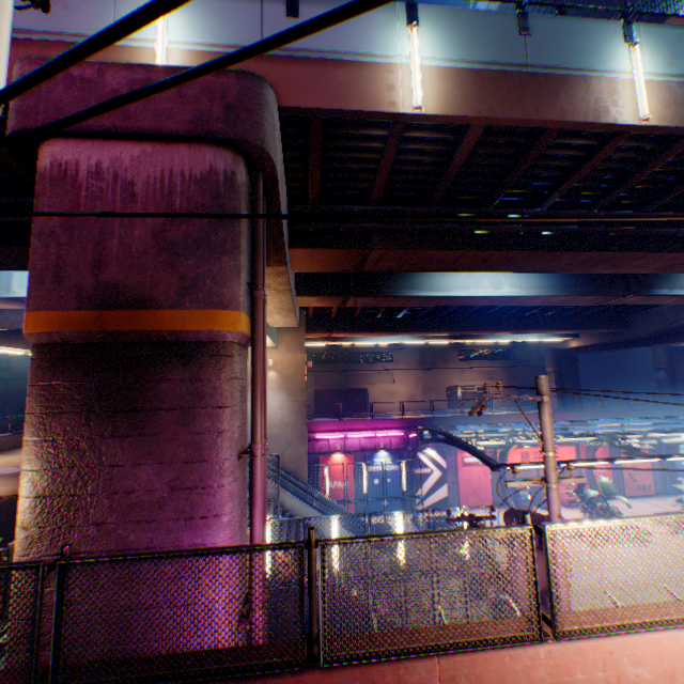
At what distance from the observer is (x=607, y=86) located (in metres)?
7.56

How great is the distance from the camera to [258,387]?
578cm

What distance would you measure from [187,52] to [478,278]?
13745 millimetres

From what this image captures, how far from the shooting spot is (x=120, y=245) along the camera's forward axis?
536 centimetres

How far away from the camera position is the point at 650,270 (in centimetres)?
1308

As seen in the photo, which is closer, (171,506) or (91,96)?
(171,506)

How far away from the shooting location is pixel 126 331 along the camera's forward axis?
521cm

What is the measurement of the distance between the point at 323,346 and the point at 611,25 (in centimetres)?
4185

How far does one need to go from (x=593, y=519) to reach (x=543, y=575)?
11.8 feet

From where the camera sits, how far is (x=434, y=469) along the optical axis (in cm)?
2661

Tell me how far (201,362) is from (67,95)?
482 cm

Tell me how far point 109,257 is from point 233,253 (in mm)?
1864

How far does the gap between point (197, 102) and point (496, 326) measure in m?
27.0

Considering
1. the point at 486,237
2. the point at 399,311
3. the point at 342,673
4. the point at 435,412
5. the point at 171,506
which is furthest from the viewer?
the point at 435,412

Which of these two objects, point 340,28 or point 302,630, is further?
point 340,28

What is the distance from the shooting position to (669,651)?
3.82m

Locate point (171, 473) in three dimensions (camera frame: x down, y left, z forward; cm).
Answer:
(196, 253, 507)

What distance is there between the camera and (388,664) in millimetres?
3529

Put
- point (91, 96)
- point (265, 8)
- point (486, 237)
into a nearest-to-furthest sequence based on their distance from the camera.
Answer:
1. point (91, 96)
2. point (265, 8)
3. point (486, 237)

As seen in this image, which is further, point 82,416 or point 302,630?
point 82,416

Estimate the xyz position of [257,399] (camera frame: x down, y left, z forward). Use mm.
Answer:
(961, 1428, 5746)

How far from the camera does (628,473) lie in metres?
28.1

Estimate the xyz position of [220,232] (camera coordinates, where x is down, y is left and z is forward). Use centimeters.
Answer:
(-178, 197, 556)
